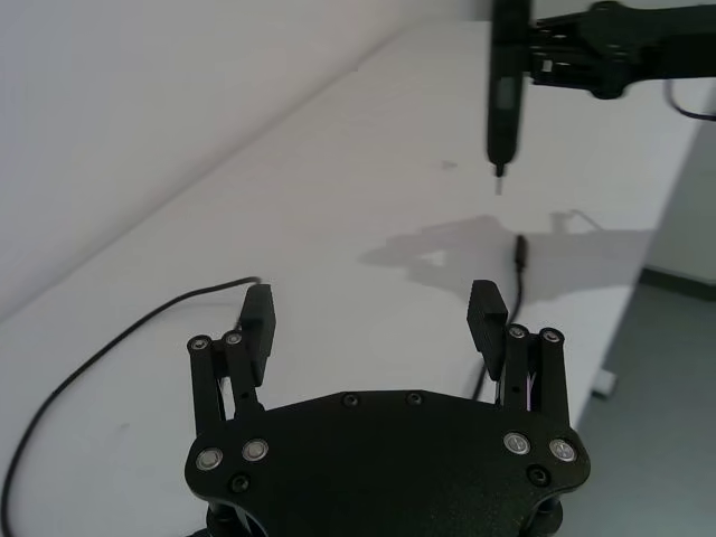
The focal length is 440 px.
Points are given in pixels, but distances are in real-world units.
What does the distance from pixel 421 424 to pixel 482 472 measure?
19 mm

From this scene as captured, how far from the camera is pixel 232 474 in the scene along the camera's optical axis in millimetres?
103

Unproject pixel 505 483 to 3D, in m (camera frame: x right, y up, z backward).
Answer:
(0.034, -0.051, -0.101)

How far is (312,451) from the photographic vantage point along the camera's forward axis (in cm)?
10.8

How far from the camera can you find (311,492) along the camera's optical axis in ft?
0.325

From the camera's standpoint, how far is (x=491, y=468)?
0.343ft

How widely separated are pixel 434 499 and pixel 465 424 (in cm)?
2.3

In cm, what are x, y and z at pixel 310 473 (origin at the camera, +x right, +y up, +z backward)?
(-1.2, -5.0, -10.3)

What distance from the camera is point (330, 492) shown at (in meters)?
0.099

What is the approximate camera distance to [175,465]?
35.5cm

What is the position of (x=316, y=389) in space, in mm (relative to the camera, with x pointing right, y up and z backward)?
(-38, -111, -381)

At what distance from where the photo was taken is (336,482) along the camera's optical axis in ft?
0.332

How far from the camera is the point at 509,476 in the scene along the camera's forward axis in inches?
4.05

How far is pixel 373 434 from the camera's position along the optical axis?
0.112 m
